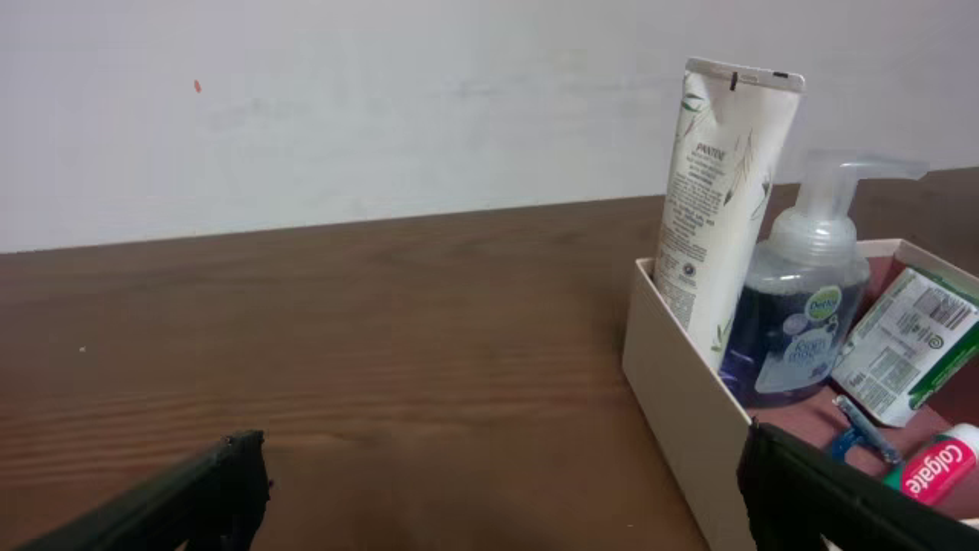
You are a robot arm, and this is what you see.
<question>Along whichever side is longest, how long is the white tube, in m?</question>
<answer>0.131 m</answer>
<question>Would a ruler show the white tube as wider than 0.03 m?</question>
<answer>Yes</answer>
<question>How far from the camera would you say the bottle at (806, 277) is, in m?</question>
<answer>0.276 m</answer>
